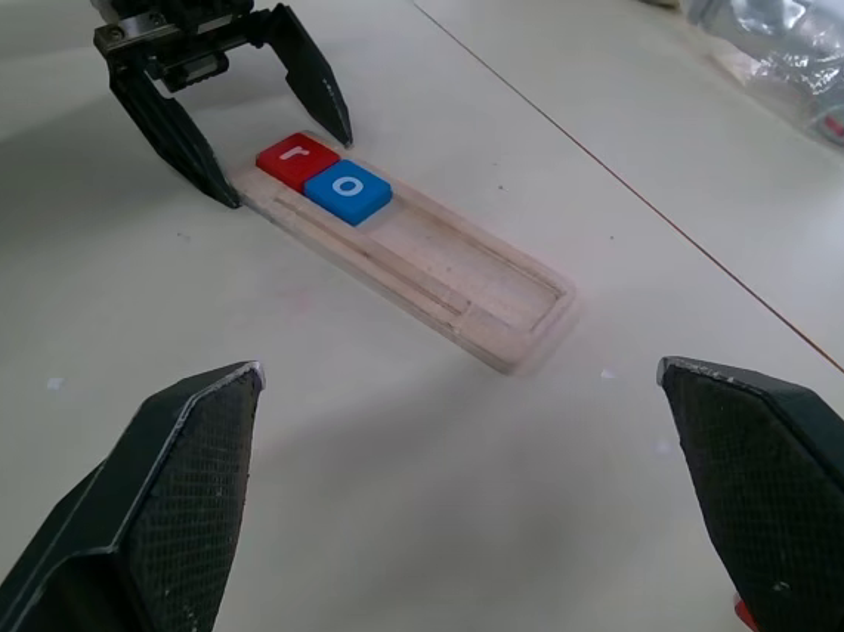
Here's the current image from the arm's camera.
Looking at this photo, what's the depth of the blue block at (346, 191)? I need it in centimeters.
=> 27.3
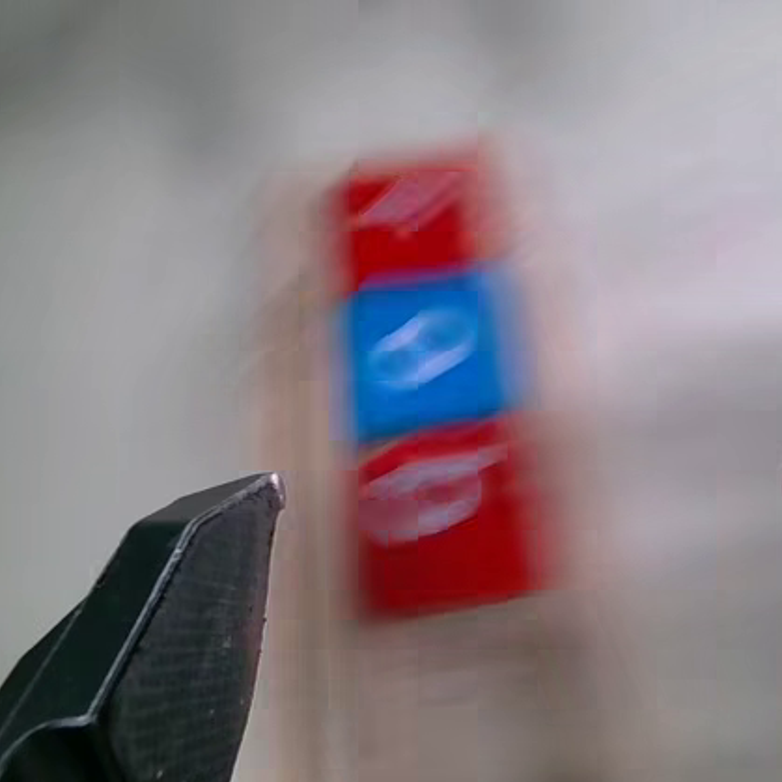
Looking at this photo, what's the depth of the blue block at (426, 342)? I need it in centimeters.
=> 14.5
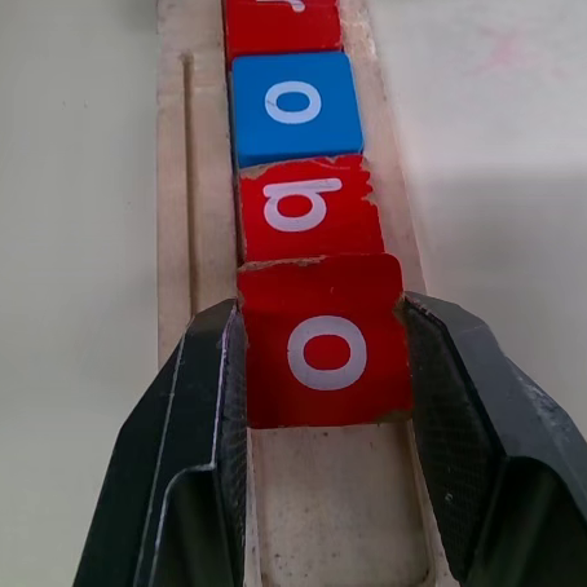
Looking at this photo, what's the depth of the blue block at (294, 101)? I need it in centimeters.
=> 12.9
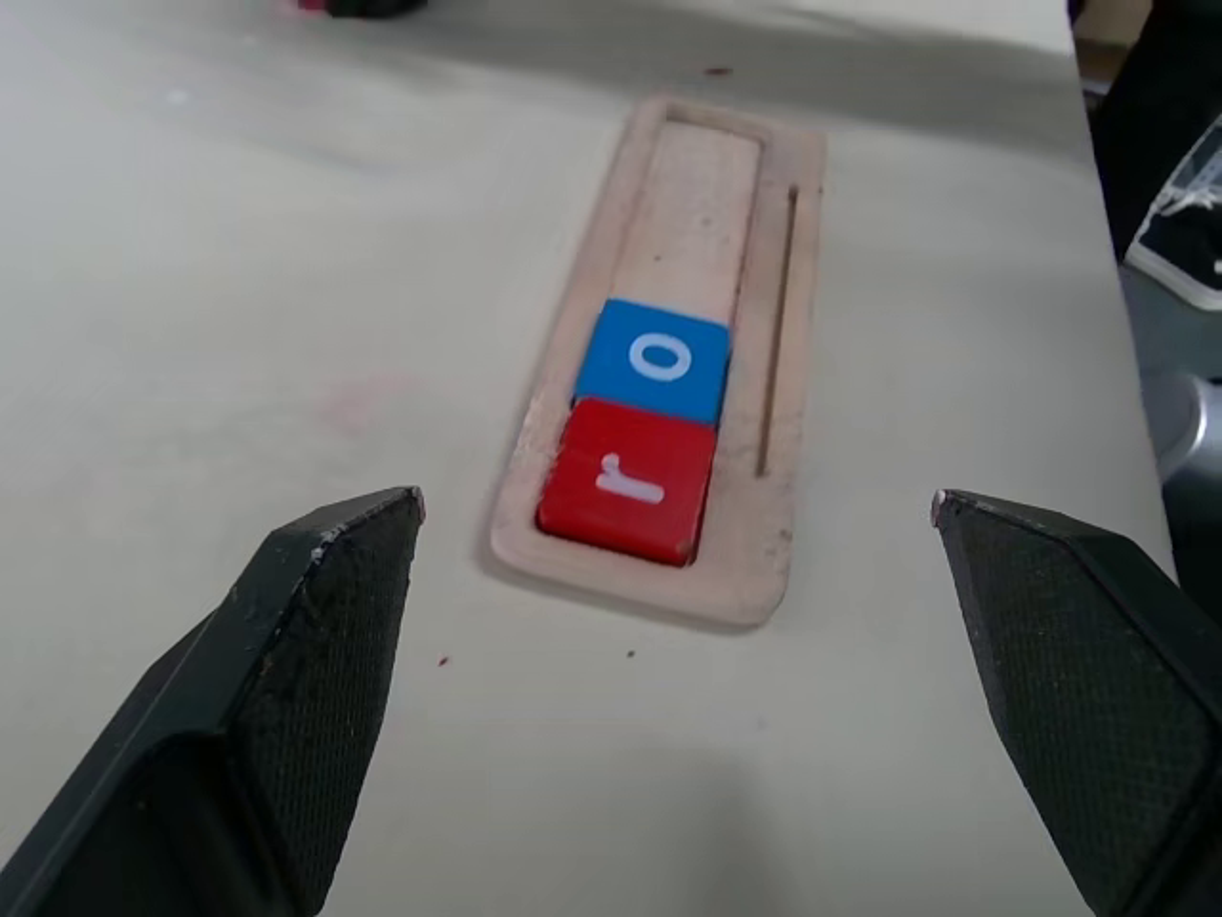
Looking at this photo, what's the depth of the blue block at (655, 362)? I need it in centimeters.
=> 17.2
